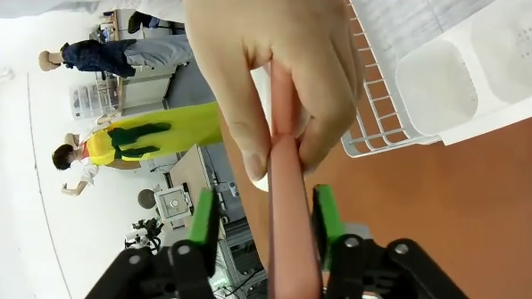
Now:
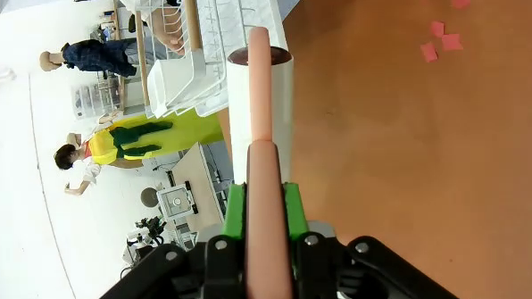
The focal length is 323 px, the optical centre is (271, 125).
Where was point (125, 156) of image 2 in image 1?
[123, 157]
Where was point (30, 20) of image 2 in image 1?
[30, 19]
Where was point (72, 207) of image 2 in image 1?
[69, 207]
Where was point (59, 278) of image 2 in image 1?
[55, 278]
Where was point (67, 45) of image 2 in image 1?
[66, 44]
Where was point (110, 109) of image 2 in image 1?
[108, 110]
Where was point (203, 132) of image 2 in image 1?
[201, 134]
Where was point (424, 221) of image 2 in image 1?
[425, 223]
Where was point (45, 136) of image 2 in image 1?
[43, 136]
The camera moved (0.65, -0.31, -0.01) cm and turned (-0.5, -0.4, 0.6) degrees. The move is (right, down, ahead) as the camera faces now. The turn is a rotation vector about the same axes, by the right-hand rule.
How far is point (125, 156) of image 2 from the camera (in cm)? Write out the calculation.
Match in image 1: (123, 157)
Lens distortion: too large to triangulate
Depth by eye ~ 277.7 cm
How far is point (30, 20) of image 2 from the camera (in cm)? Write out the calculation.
Match in image 1: (30, 19)
Lens distortion: too large to triangulate
Depth by eye ~ 352.0 cm
